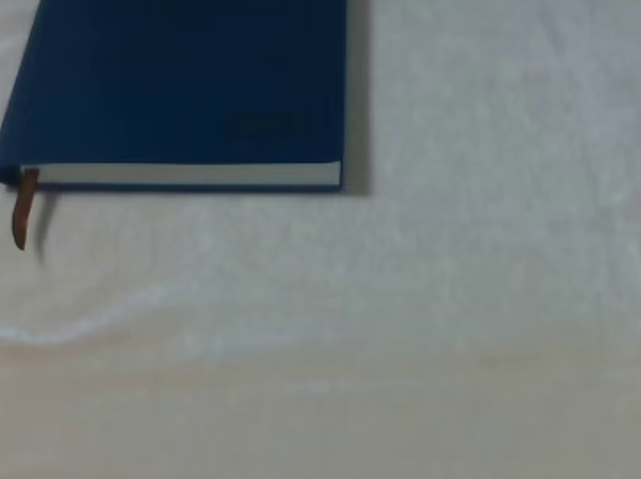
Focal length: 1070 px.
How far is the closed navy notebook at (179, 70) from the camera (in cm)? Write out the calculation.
Real span ≈ 15.6 cm
Endpoints: (18, 73), (347, 68)
Span in the image = √((347 − 18)² + (73 − 68)²) = 329 px
Distance from the camera = focal length × real span / span in the image = 1070 × 15.6 / 329 = 50.7 cm
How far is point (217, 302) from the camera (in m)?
0.454
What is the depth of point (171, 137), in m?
0.487
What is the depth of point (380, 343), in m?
0.443
